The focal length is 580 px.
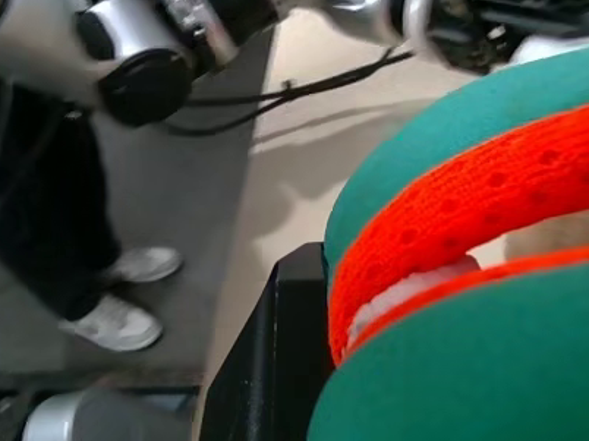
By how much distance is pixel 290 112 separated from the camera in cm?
48.2

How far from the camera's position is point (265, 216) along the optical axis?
39.7cm

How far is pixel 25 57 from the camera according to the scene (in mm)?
330

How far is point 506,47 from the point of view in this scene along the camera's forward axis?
312mm

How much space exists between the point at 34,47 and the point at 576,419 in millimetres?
350

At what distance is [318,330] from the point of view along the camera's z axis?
0.221 feet

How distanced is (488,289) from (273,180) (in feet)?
1.223

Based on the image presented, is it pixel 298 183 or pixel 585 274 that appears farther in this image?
pixel 298 183

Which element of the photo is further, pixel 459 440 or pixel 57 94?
pixel 57 94

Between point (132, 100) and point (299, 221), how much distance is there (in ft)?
0.436

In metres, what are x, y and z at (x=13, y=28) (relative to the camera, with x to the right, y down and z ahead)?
(-0.154, -0.105, 0.314)

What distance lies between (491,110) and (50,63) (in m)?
0.336

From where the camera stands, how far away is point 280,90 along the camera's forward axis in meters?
0.513

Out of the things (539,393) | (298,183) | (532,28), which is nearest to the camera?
(539,393)

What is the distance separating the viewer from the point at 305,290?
0.071 m

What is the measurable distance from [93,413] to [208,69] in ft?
0.813

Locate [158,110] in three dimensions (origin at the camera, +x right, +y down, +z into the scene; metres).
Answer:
(-0.089, -0.072, 0.379)

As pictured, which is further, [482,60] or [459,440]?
[482,60]

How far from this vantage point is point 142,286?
114.8 centimetres

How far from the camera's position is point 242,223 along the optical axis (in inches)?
15.58

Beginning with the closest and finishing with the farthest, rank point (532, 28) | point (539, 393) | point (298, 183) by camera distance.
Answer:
point (539, 393) → point (532, 28) → point (298, 183)

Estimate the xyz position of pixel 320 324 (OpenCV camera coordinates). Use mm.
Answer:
(3, 12, 68)
